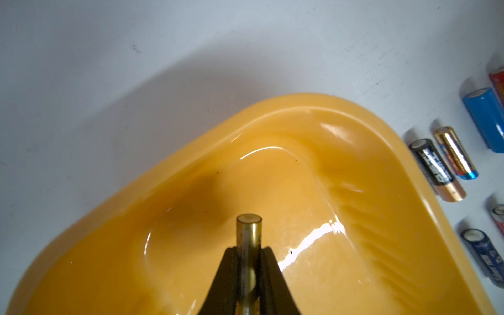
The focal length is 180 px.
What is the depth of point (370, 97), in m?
0.133
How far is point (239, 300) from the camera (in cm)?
7.9
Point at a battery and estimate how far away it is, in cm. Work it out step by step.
Position in the image: (449, 188)
Edge pixels: (416, 140), (456, 201)
Size in pixels = √((456 − 416)² + (201 − 140)²) = 73 px
Actual size ≈ 5.3 cm
Distance = focal length × actual size / size in pixels = 180 × 5.3 / 73 = 13.1 cm
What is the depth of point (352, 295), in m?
0.135
